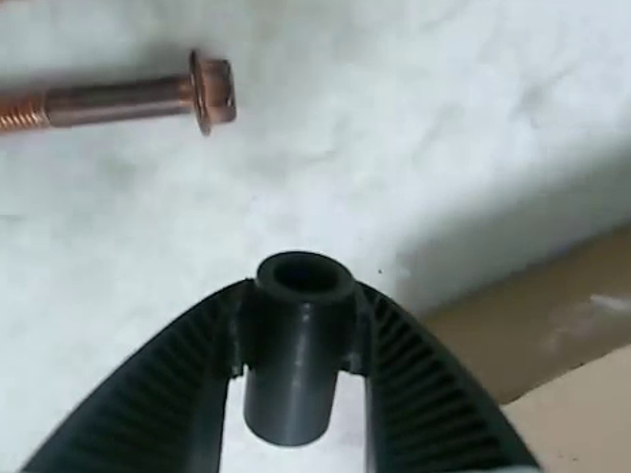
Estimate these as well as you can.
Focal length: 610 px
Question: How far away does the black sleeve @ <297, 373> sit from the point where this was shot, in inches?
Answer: 4.8 in

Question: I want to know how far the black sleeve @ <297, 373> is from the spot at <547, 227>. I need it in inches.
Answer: 4.2 in

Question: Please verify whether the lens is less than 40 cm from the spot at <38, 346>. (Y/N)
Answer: Y

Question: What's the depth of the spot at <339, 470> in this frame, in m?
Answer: 0.204 m

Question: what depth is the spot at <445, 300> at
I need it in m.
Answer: 0.191 m

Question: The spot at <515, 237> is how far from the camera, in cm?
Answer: 18.8 cm

